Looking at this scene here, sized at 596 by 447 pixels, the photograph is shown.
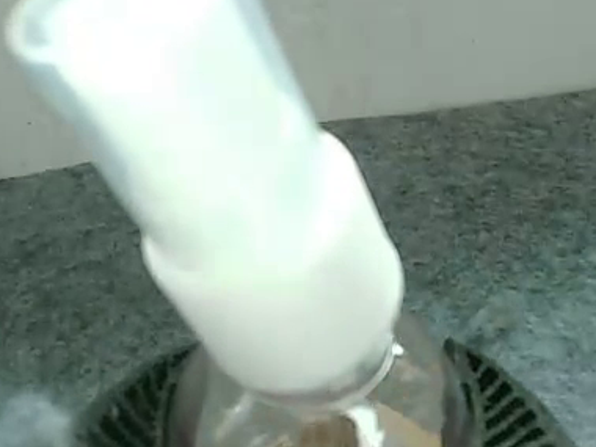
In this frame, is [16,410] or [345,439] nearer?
[345,439]

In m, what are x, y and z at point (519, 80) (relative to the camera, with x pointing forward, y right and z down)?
(0.316, 0.099, -0.064)

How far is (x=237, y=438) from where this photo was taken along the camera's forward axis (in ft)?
0.33

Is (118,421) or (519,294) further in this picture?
(519,294)

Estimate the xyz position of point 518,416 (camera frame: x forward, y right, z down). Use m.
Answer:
(0.102, 0.032, 0.028)

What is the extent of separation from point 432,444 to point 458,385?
0.01 meters

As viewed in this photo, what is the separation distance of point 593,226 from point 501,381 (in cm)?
16.6

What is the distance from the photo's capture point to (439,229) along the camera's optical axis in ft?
0.83

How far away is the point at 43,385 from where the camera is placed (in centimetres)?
20.1

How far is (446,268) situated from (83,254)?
0.12 meters

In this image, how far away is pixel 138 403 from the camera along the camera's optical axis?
0.333 ft

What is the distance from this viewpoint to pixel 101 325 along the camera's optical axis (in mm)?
218

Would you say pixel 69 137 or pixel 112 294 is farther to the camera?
pixel 69 137

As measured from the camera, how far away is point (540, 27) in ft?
0.99

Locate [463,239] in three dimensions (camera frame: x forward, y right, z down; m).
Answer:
(0.249, 0.058, 0.006)

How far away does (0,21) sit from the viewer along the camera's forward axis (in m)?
0.23

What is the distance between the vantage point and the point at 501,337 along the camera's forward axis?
21.6cm

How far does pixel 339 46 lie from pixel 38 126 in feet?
0.39

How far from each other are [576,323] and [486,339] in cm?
3.0

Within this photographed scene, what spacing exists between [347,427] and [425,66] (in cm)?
22.6

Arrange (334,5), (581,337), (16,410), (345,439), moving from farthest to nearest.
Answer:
1. (334,5)
2. (581,337)
3. (16,410)
4. (345,439)

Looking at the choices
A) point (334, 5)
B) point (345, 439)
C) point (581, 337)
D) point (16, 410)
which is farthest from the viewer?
point (334, 5)

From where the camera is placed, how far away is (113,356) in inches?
8.22
